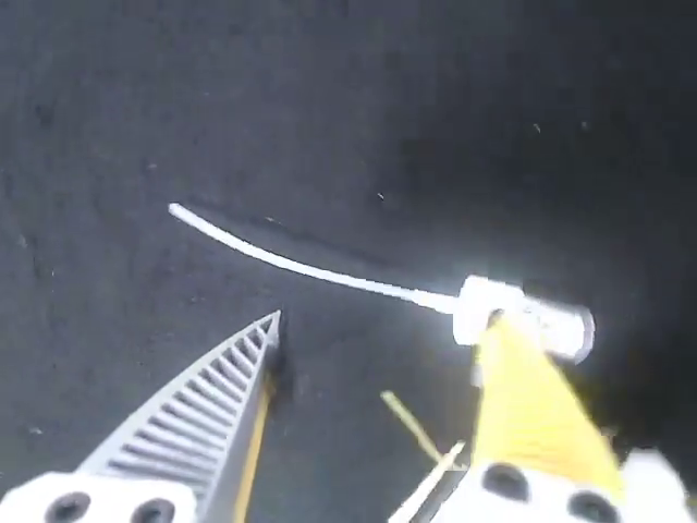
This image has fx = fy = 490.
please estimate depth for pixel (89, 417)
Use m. 0.217
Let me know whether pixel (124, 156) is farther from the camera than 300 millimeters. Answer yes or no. no
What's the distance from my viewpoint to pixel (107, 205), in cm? 18.8
